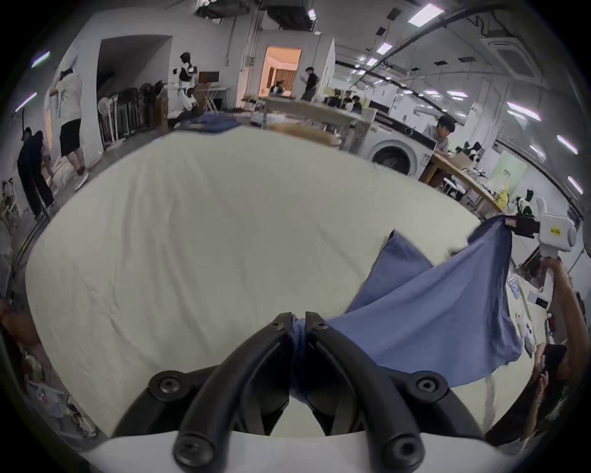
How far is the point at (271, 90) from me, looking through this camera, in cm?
about 241 cm
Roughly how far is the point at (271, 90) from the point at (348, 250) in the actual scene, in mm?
about 3402 mm
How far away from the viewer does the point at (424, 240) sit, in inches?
about 16 in
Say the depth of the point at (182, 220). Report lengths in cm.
about 28 cm
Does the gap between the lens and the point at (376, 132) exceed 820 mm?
yes
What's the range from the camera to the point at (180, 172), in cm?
about 38 cm
